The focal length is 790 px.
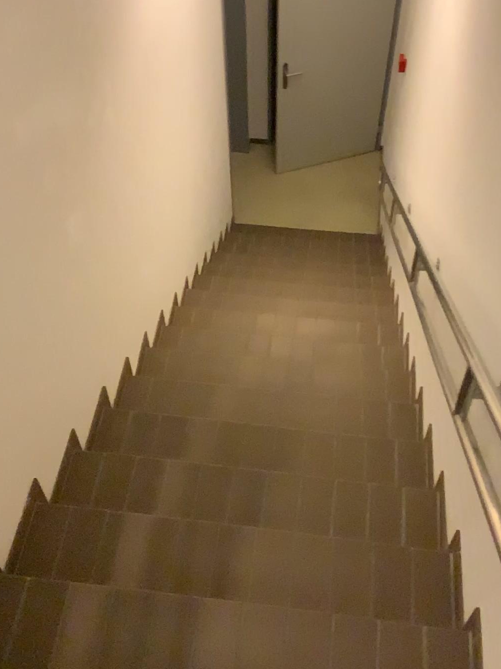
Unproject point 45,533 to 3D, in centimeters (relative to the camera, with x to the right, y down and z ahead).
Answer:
(-55, 53, 214)

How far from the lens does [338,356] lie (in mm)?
3551

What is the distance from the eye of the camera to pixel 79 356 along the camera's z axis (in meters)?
2.55

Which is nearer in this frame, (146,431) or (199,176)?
(146,431)

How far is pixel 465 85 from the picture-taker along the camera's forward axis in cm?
275

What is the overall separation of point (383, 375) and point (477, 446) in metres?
1.54

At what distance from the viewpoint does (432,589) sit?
6.84 ft

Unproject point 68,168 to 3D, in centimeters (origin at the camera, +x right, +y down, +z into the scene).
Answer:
(-52, -47, 227)

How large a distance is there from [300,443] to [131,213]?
3.62 ft

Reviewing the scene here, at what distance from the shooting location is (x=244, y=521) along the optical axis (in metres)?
2.31

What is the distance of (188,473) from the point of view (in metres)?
2.57

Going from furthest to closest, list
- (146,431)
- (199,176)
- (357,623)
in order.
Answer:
(199,176) > (146,431) > (357,623)

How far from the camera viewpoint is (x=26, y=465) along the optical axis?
217cm

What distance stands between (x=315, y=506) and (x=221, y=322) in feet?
5.43

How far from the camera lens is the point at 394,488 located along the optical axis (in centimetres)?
256

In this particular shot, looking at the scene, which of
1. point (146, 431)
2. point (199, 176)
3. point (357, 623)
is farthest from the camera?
point (199, 176)

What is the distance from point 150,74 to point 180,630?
2.20 m

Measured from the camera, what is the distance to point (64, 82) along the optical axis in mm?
2170

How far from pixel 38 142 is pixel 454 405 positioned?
4.43 feet

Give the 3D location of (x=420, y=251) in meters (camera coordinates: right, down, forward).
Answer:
(0.71, -0.34, 3.28)

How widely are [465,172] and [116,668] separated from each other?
178 centimetres

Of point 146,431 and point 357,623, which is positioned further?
point 146,431
